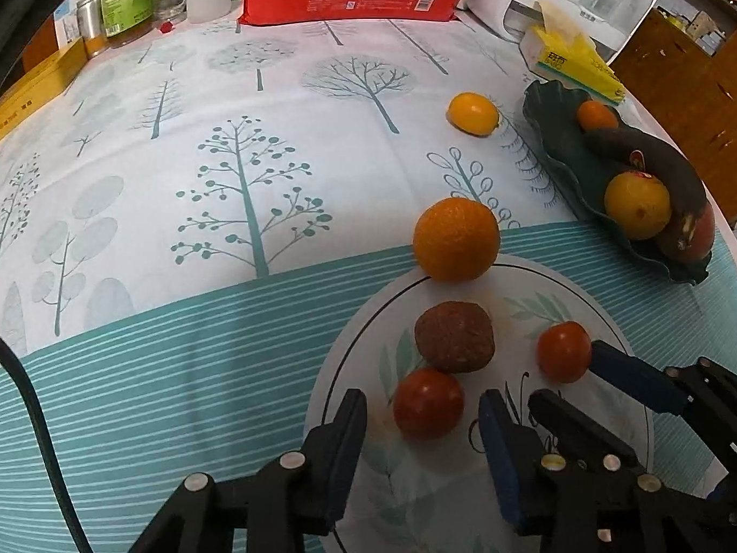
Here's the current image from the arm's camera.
Always grabbing the rightmost remaining item in view, which of the small orange near (x=457, y=235) or the smaller orange near (x=591, y=113) gets picked second?
[A] the smaller orange
[B] the small orange
Answer: [B]
For an observer way out past the yellow tissue pack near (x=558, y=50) and the small orange near (x=457, y=235), facing the camera, which would be the background object, the small orange near (x=457, y=235) or the yellow tissue pack?
[A] the small orange
[B] the yellow tissue pack
Answer: [A]
Would tapping the smaller orange near (x=591, y=113) from the left move it closer to the middle of the image?
[A] yes
[B] no
Answer: [B]
Would pushing the yellow tissue pack away from the red tomato near (x=430, y=398) send it rightward in this image?
[A] no
[B] yes
Answer: [B]
Would the yellow tissue pack mostly fit inside a crop of the image's right half?
[A] no
[B] yes
Answer: [B]
In a camera coordinate system whose z axis points into the scene, would the red tomato near (x=430, y=398) sit at a higher z than the smaller orange near (x=591, y=113)?
[A] no
[B] yes
Answer: [A]
